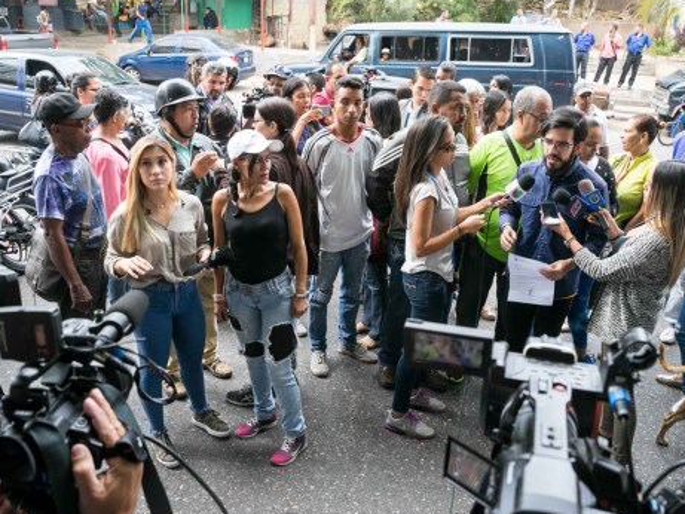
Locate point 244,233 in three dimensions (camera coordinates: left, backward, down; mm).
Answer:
(497, -3275, -116)

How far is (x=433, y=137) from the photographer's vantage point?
336 centimetres

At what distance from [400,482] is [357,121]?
7.56ft

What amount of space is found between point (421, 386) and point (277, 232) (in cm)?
156

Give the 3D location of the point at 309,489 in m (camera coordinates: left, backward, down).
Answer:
(0.17, -3.30, 1.20)

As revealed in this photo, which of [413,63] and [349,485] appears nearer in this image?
[349,485]

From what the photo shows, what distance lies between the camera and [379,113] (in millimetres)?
4764

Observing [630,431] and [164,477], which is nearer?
[630,431]

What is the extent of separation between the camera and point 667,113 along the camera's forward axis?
42.8ft

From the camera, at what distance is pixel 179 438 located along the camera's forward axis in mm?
3693

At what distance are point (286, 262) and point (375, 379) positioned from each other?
135 centimetres

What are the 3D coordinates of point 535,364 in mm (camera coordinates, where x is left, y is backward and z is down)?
(-470, -1560, 263)

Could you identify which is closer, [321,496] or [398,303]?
[321,496]

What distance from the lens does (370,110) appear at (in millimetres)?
4843

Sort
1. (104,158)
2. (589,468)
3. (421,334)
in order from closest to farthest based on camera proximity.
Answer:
(589,468), (421,334), (104,158)

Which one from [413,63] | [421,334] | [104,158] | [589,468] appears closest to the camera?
[589,468]

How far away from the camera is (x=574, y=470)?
4.01 ft

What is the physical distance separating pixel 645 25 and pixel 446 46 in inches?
488

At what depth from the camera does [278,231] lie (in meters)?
3.33

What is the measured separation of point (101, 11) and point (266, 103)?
26.0 m

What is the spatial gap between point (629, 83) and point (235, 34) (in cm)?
1388

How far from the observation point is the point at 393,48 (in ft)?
39.5

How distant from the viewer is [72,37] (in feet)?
83.2
